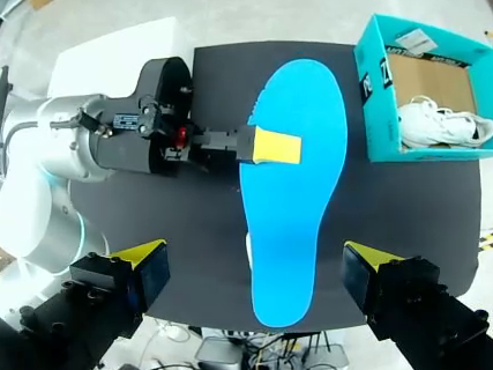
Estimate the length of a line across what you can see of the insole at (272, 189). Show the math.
Real size ≈ 7.5 cm
Edges: (240, 184), (328, 200)
Size in pixels = √((328 - 240)² + (200 - 184)²) = 89 px
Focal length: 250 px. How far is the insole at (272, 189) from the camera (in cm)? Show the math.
Depth = focal length · real size / size in pixels = 250 · 7.5 / 89 = 21.1 cm
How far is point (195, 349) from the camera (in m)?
1.189
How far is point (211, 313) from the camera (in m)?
0.498
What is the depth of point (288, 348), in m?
1.000
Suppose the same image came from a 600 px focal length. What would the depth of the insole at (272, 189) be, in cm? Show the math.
Depth = focal length · real size / size in pixels = 600 · 7.5 / 89 = 50.6 cm
